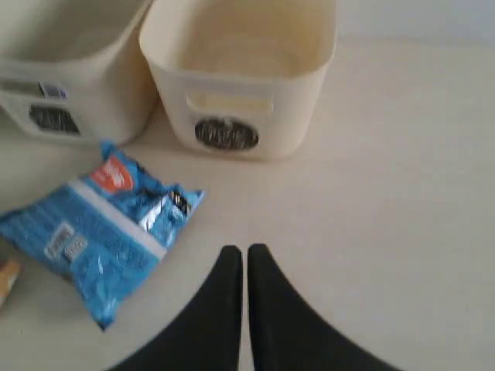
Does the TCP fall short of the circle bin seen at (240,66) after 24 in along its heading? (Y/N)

N

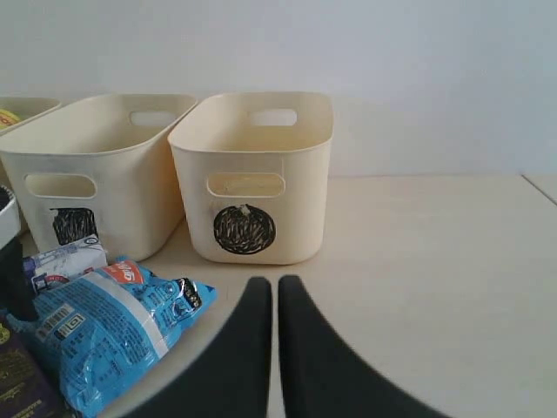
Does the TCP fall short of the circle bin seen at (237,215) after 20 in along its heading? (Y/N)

N

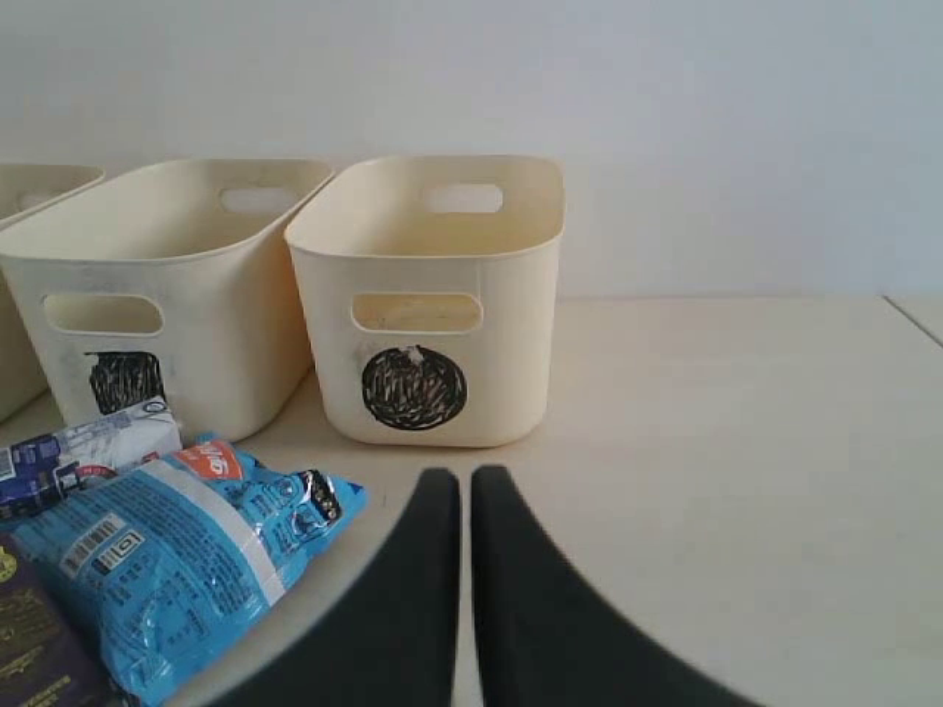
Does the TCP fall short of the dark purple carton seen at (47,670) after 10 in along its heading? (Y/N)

N

